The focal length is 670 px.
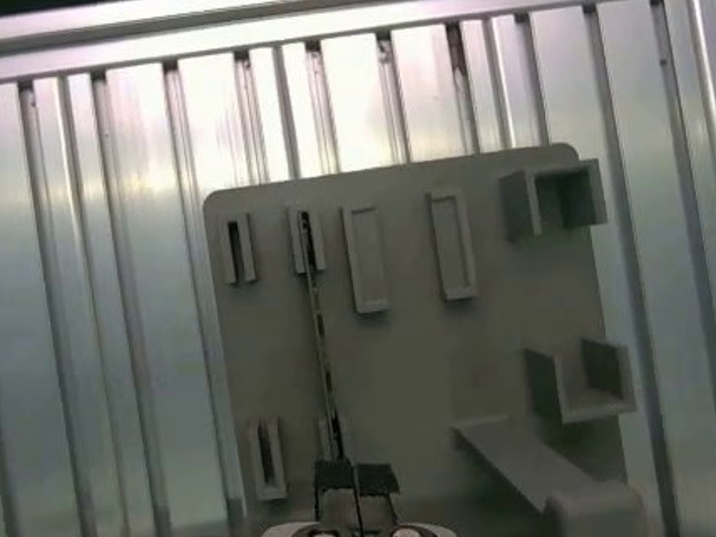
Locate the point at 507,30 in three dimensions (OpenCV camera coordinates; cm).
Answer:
(8.4, -13.3, 37.2)

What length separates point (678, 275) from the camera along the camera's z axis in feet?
1.262

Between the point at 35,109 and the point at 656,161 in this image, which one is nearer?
the point at 35,109

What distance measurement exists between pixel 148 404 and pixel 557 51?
0.300 m

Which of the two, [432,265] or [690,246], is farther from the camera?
[690,246]

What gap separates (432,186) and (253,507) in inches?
7.73

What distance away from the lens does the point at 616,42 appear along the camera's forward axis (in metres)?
0.379

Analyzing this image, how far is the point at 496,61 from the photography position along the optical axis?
0.373 metres

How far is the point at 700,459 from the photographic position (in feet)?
1.271

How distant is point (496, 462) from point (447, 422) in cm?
6.2

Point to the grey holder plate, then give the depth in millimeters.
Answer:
[429, 363], 362 millimeters

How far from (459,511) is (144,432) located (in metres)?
0.175

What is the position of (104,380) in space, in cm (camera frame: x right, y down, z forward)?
(-13.7, 6.1, 35.2)

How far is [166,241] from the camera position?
35.4 centimetres

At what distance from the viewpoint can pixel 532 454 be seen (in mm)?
308

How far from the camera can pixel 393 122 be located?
0.368m

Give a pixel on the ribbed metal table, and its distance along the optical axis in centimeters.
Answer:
[25, 328], 34.6 centimeters

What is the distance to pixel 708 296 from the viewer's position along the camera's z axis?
1.270 ft
